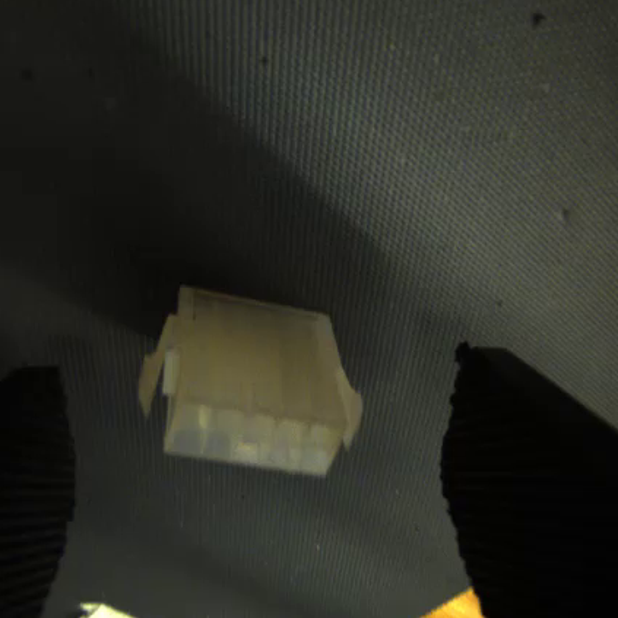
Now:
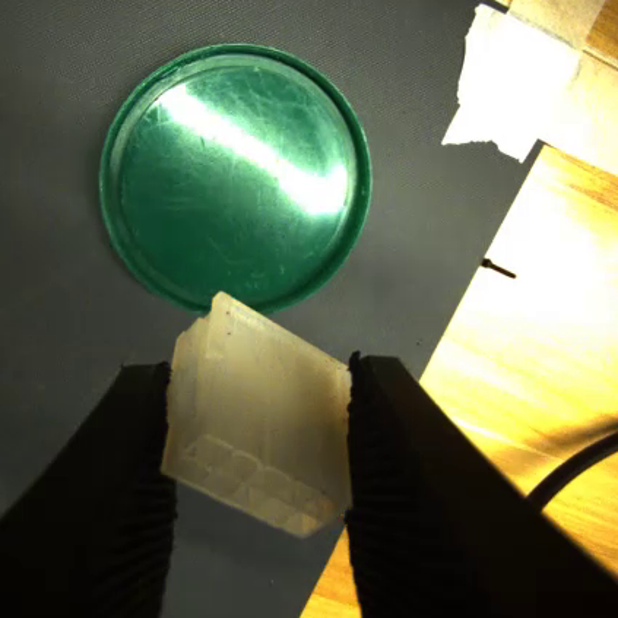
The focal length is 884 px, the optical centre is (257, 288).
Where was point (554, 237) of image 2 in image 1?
out of view
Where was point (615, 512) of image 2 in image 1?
out of view
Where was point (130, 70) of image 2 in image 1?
out of view
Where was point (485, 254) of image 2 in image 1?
out of view
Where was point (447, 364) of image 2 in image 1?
out of view
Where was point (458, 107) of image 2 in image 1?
out of view
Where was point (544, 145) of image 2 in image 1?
out of view
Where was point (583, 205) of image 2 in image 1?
out of view
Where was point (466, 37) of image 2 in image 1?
out of view
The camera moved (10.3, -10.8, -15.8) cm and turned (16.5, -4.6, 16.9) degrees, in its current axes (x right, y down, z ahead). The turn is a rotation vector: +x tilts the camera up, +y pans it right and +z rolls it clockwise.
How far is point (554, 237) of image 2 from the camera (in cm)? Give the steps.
Match in image 1: out of view, so can't triangulate
Depth by eye ≈ 30.1 cm
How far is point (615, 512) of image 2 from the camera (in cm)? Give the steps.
Match in image 1: out of view, so can't triangulate
Depth by eye ≈ 33.9 cm
